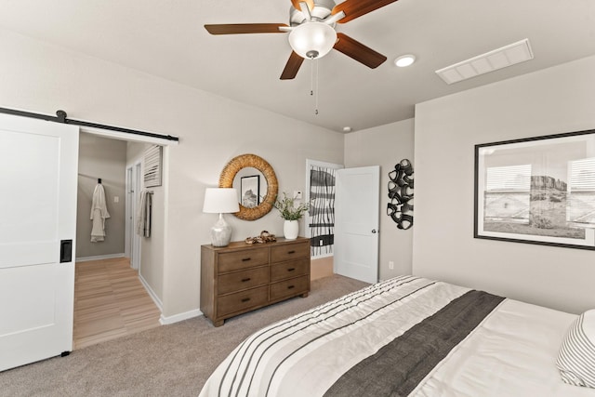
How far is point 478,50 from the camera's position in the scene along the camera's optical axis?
220cm

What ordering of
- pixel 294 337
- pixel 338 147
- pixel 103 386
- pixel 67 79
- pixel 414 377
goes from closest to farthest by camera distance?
pixel 414 377 → pixel 294 337 → pixel 103 386 → pixel 67 79 → pixel 338 147

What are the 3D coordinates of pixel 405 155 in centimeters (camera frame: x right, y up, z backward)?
(168, 66, -402)

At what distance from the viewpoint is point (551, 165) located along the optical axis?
7.84 feet

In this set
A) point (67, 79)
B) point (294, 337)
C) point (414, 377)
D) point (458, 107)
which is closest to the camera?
point (414, 377)

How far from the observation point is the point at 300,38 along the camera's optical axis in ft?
4.56

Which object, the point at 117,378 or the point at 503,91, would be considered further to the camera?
the point at 503,91

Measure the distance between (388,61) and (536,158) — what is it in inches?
66.8

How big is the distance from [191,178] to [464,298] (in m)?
2.92

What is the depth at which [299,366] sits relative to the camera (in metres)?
1.11

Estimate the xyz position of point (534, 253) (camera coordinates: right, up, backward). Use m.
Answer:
(2.27, -0.53, -2.48)

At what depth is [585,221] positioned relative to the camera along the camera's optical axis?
223 centimetres

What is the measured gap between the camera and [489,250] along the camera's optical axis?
274 cm

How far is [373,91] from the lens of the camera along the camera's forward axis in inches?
120

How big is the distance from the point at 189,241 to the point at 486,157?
11.3 feet

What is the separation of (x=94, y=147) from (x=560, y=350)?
24.3 ft

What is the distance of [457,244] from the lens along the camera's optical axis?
2.96 metres

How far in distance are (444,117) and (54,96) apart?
3.98 metres

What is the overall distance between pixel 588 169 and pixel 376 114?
2.31 metres

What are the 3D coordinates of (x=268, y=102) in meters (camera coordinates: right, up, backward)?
(-0.39, 1.28, -3.46)

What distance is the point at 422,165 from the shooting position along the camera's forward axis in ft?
10.7

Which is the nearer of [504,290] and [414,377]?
[414,377]
